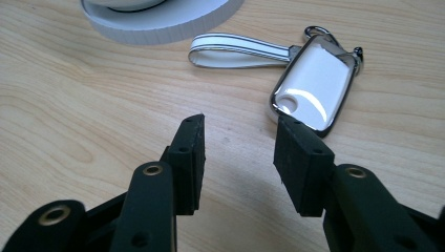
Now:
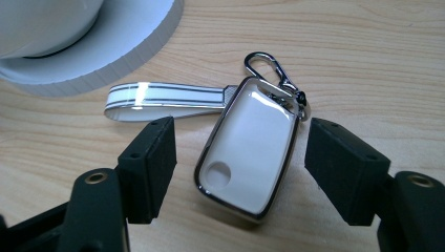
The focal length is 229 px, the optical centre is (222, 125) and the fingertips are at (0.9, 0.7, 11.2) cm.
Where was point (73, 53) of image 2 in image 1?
[157, 11]
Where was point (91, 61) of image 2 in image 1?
[174, 18]
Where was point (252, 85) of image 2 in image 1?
[316, 43]
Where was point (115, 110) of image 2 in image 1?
[197, 54]
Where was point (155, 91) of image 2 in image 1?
[235, 41]
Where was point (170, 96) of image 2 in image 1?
[248, 46]
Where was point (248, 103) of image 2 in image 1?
[312, 56]
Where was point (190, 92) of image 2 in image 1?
[263, 46]
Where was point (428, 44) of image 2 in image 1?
out of view
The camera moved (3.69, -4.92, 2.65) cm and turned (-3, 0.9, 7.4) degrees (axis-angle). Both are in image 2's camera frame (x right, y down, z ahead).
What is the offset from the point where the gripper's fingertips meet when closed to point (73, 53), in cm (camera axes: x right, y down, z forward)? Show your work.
Match in image 1: (157, 11)
Lens distortion: small
With the camera's turn undone = (157, 11) rotated by (3, -0.9, -7.4) degrees = (136, 5)
Parallax in x = 136 - 73 = 63 px
Pixels from centre = 136 - 222 = -86 px
Depth = (focal length × move right - pixels from centre × move ahead) / parallax = (229 × 3.69 - (-86) × 2.65) / 63 = (845.01 - (-227.9)) / 63 = 1072.91 / 63 = 17.0 cm
Right of the camera ≈ -11.1 cm
Down from the camera ≈ -5.5 cm
Offset = (right, down, depth) - fingertips = (-11.1, -5.5, 17.0) - (0.9, 0.7, 11.2) = (-12.0, -6.2, 5.8) cm
Would closing now pinch that exact spot? no
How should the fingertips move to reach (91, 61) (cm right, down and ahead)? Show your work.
Match in image 1: (174, 18)
Lens distortion: small
With the camera's turn undone = (174, 18) rotated by (3, -0.9, -7.4) degrees = (154, 10)
Parallax in x = 154 - 91 = 63 px
Pixels from centre = 154 - 222 = -68 px
Depth = (focal length × move right - pixels from centre × move ahead) / parallax = (229 × 3.69 - (-68) × 2.65) / 63 = (845.01 - (-180.2)) / 63 = 1025.21 / 63 = 16.3 cm
Right of the camera = (x - centre x) × depth / focal length = (91 - 222) × 16.3 / 229 = -9.3 cm
Down from the camera = (y - centre y) × depth / focal length = (61 - 125) × 16.3 / 229 = -4.6 cm
Offset = (right, down, depth) - fingertips = (-9.3, -4.6, 16.3) - (0.9, 0.7, 11.2) = (-10.2, -5.3, 5.1) cm
Would closing now pinch that exact spot? no
